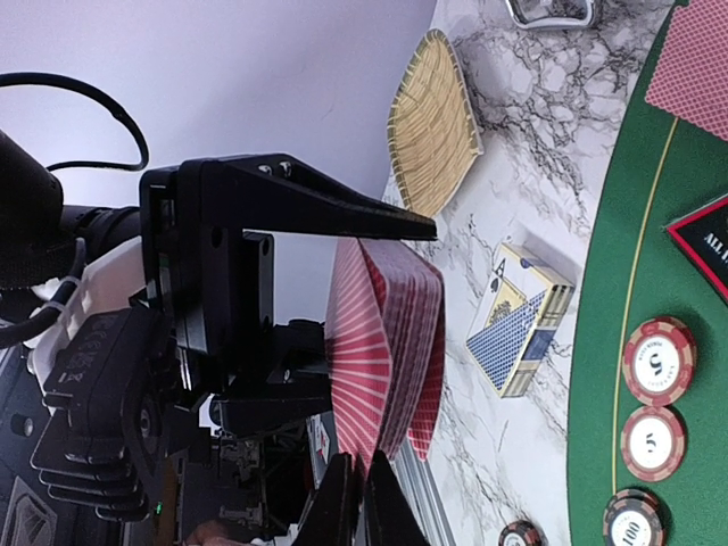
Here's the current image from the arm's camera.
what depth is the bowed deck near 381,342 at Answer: 9.3cm
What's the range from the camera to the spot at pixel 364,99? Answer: 54.4cm
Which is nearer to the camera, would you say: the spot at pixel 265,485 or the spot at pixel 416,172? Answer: the spot at pixel 416,172
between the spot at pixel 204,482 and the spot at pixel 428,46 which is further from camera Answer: the spot at pixel 204,482
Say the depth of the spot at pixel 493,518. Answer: 25.3cm
